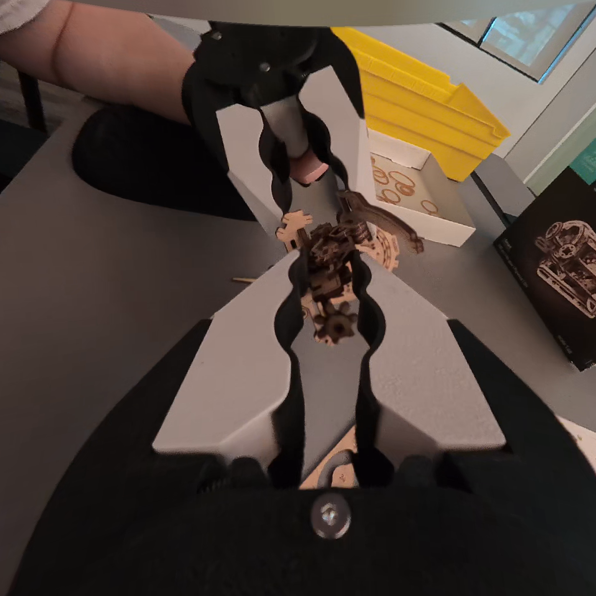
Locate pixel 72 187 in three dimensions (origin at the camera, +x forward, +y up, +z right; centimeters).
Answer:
(27.6, 8.7, -17.0)

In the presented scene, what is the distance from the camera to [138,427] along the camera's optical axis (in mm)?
73

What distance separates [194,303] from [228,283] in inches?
1.23

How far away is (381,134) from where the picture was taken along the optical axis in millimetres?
472

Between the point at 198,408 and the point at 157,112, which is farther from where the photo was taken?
the point at 157,112

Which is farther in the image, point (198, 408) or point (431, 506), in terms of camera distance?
point (198, 408)

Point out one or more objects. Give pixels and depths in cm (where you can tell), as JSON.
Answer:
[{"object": "thin stick", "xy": [243, 279]}, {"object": "model", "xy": [329, 270], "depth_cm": 13.9}, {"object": "yellow bin", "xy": [416, 105], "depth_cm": 44.0}]

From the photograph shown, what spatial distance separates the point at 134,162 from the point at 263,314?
25.9 centimetres

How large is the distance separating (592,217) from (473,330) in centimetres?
18.6

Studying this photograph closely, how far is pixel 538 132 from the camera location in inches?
110.22

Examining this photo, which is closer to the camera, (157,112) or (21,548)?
(21,548)

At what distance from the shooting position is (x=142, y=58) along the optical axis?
30.4 centimetres

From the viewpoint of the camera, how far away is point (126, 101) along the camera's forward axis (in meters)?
0.34

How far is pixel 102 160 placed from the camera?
0.28m

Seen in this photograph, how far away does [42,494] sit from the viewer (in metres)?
0.17

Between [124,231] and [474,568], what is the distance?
0.926 feet

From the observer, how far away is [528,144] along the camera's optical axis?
2888mm

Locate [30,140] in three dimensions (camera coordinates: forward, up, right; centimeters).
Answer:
(43.3, 19.1, -31.5)
